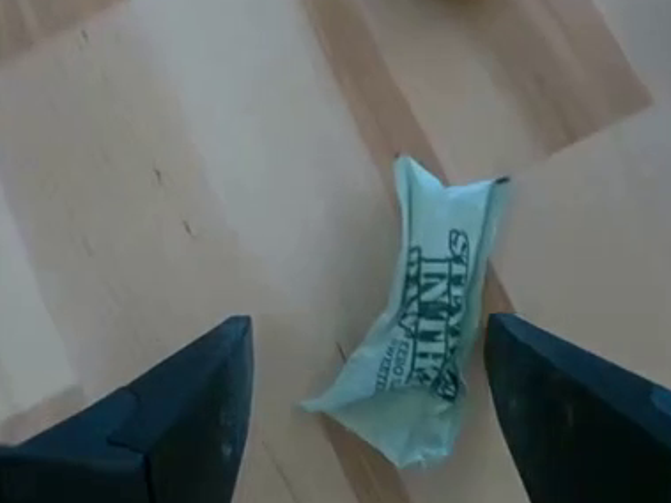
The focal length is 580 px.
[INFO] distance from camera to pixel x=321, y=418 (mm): 115
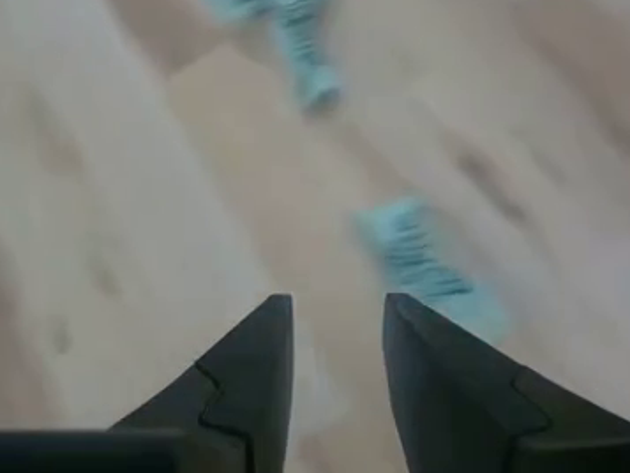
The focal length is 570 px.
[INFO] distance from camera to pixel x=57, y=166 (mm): 234
